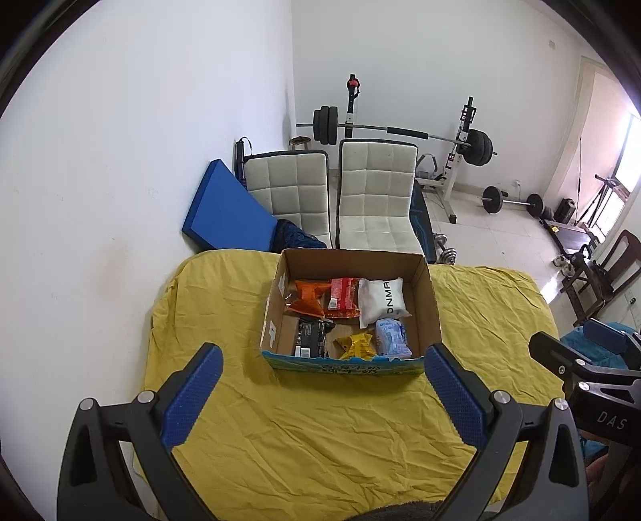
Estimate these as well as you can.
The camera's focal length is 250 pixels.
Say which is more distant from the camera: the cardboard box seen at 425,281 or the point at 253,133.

point at 253,133

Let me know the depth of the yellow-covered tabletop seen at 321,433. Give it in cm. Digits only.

39.3

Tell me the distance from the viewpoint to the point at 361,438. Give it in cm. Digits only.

38.9

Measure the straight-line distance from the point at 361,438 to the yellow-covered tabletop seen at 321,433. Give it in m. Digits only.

0.078

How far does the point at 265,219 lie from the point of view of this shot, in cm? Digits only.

97.7

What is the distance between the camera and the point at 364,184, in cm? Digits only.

114.9

